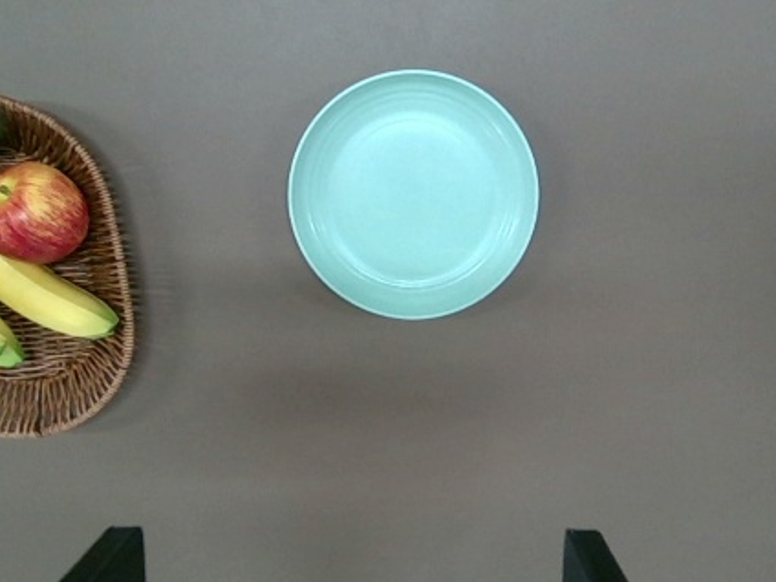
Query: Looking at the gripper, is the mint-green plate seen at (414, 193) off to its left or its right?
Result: Right.
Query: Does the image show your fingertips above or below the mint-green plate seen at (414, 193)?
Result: Below.
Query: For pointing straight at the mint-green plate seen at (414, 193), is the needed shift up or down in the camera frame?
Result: Up.
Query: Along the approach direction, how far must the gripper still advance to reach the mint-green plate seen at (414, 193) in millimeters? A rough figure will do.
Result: 425 millimetres.
